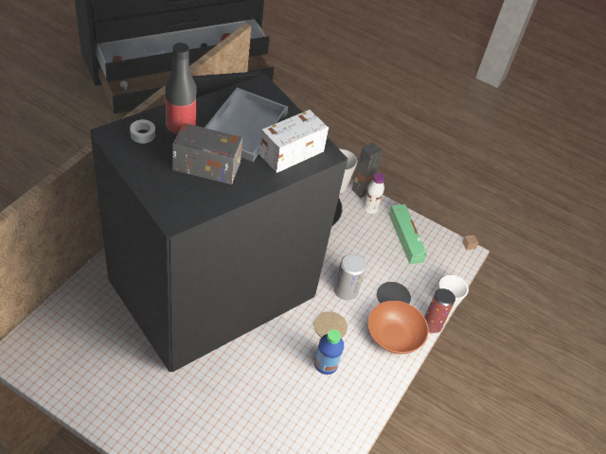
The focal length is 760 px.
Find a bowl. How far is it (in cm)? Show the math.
Pixel: (398, 327)
Edge pixels: (377, 306), (419, 348)
Apparent size = √((419 - 377)² + (348 - 306)²) = 59 px
Physical size ≈ 15.0 cm
Depth = focal length · physical size / apparent size = 760 · 15.0 / 59 = 193.2 cm
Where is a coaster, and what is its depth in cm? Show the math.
Pixel: (393, 292)
Edge pixels: (377, 292), (409, 292)
Apparent size = 409 - 377 = 32 px
Physical size ≈ 8.8 cm
Depth = focal length · physical size / apparent size = 760 · 8.8 / 32 = 209.0 cm
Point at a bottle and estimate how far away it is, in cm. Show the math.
Pixel: (179, 94)
Edge pixels: (166, 94), (195, 94)
Apparent size = 195 - 166 = 29 px
Physical size ≈ 5.6 cm
Depth = focal length · physical size / apparent size = 760 · 5.6 / 29 = 146.8 cm
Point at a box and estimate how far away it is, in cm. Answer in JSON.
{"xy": [366, 168], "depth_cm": 213.8}
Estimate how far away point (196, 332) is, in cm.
172.1
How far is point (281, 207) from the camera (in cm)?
157.0
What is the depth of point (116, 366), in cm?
177.8
